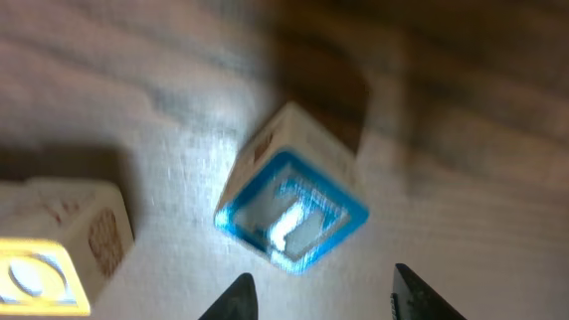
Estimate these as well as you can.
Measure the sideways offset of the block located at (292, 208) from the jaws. left: 0.5 centimeters
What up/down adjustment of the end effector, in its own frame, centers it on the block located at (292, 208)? up: 3.0 centimeters
